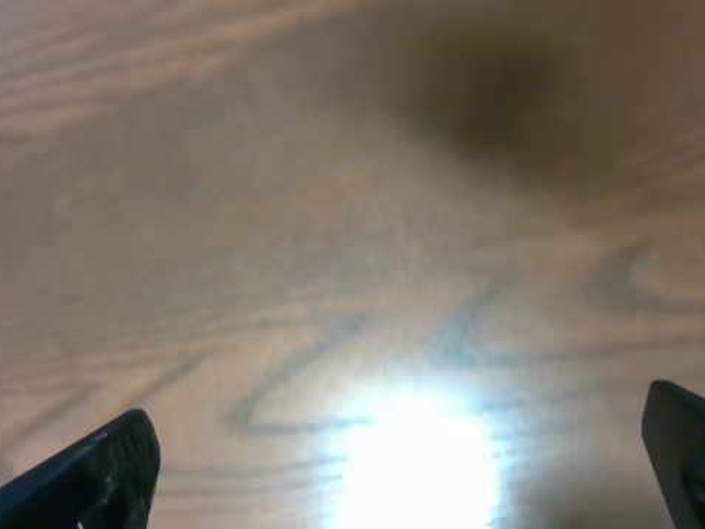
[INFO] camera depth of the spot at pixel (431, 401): 27.4 cm.
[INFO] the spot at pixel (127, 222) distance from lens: 32.7 cm.
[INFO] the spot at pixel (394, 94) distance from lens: 28.2 cm.
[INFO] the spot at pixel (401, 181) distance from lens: 28.0 cm.
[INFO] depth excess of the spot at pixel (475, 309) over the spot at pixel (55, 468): 19.5 cm.
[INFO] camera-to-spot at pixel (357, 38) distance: 28.8 cm.
